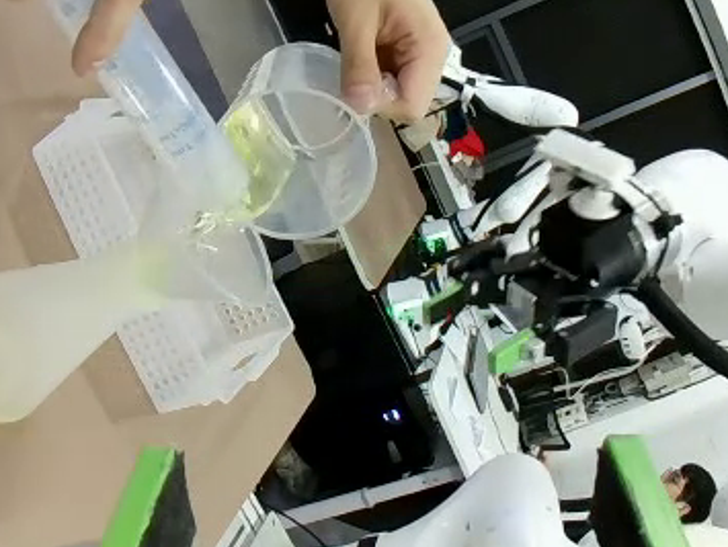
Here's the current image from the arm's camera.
[request] Give the depth of the point at (x=659, y=35) relative to the camera.
A: 8.96 m
B: 4.10 m
[reply] B
[request] Checking: how far is the point at (x=144, y=490) from the point at (x=659, y=35)?
A: 4.61 m
B: 2.65 m
C: 13.96 m
D: 8.03 m
[reply] A
[request] Am I right that the point at (x=585, y=58) is closer to the camera than the point at (x=144, y=490), or not?
A: No
B: Yes
[reply] A
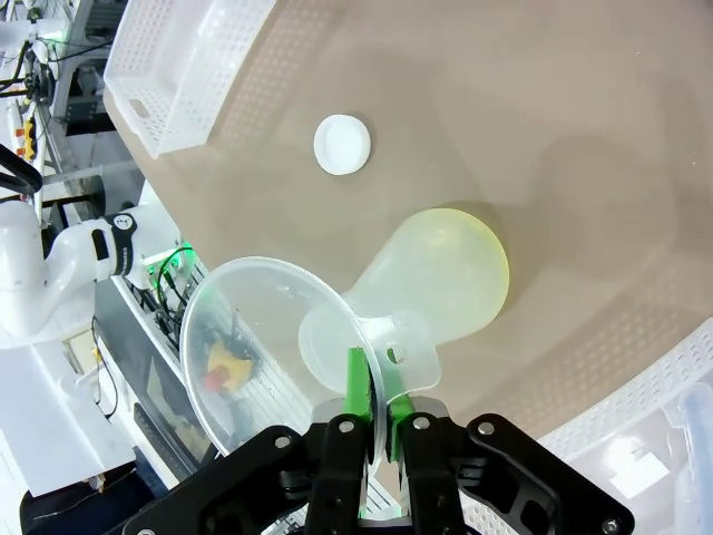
[request] Give the depth of the point at (x=89, y=409) relative to the camera.
A: 0.99 m
B: 1.76 m
[reply] A
[request] Checking: how far is the point at (x=88, y=328) from the point at (x=274, y=50)?
A: 10.97 m
B: 6.93 m
C: 4.38 m
D: 2.77 m
[reply] D
[request] Am I right that the point at (x=120, y=367) is closer to the camera than the point at (x=100, y=163), or not?
A: Yes
B: No
[reply] A
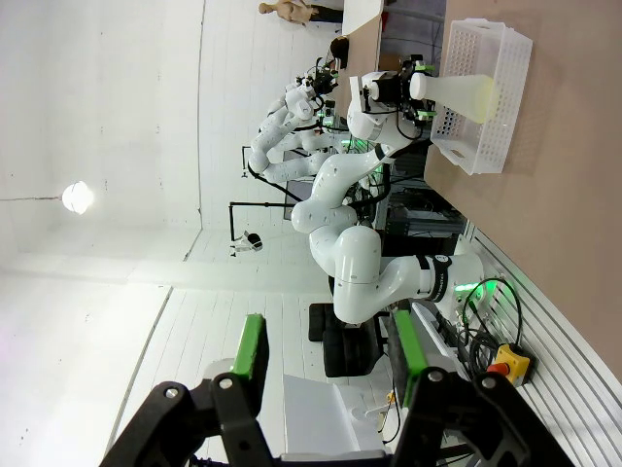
[request] Give the depth of the point at (x=395, y=142) relative to the camera.
A: 0.50 m
B: 0.84 m
C: 0.30 m
D: 0.18 m
[reply] B
[request] Checking: how far is the point at (x=19, y=291) from the point at (x=218, y=300)?
A: 1.48 m
B: 2.17 m
[reply] B
[request] Am I right that the point at (x=218, y=300) is closer to the camera than the point at (x=123, y=170), or not?
A: No
B: Yes
[reply] B
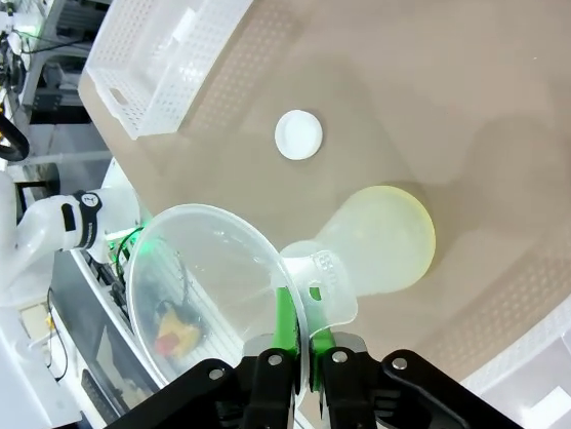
[request] Give the depth of the point at (x=492, y=303) relative to the camera.
A: 0.31 m
B: 0.15 m
C: 0.08 m
D: 0.04 m
[reply] A
[request] Checking: how far is the point at (x=50, y=353) from the point at (x=240, y=14)?
A: 1.22 m
B: 0.74 m
[reply] A
[request] Am I right that the point at (x=119, y=49) is closer to the camera than the point at (x=116, y=306), or not?
A: No
B: Yes
[reply] B
